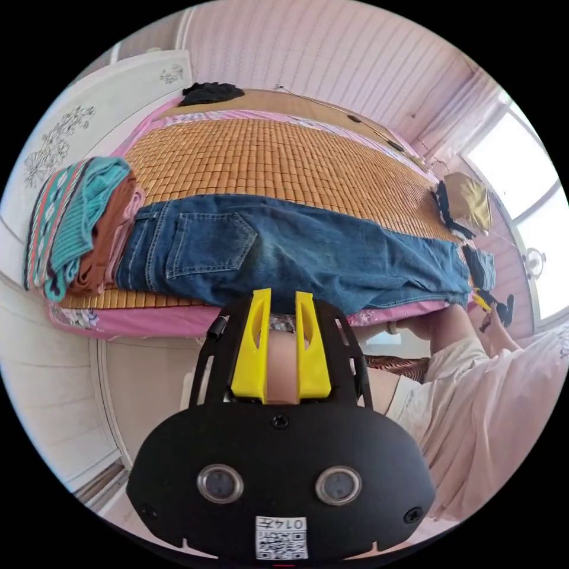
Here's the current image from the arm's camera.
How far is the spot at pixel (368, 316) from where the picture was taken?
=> 467 mm from the camera.
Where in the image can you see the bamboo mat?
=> (267, 154)
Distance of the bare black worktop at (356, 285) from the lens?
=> I can't see the bare black worktop here.
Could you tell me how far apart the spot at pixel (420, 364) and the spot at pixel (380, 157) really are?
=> approx 1300 mm
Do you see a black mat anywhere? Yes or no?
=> No.
